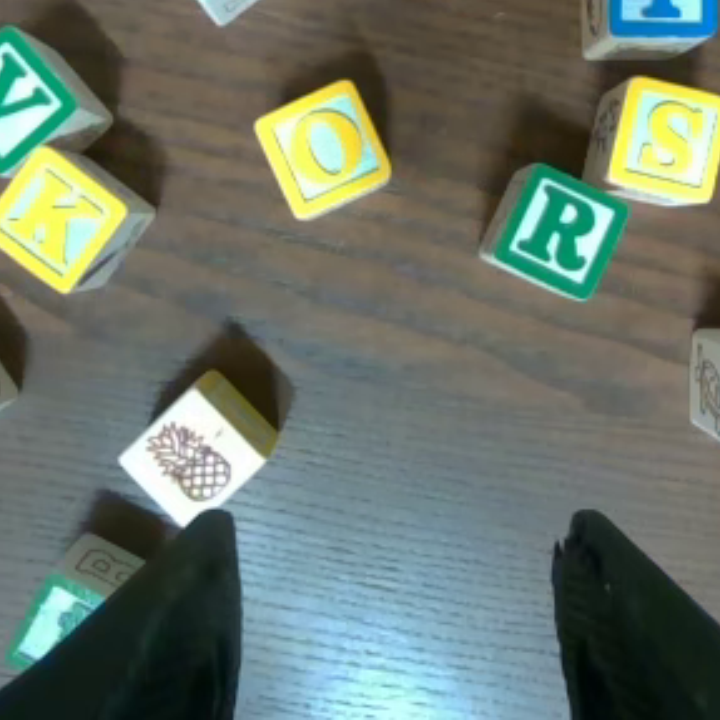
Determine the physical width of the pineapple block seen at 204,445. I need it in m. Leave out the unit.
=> 0.036
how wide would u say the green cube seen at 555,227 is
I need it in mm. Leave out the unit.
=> 34
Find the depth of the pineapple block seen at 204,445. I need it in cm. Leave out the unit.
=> 22.4
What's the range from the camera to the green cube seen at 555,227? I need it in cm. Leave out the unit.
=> 22.4
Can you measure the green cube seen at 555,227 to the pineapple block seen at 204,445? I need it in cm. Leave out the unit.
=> 11.3
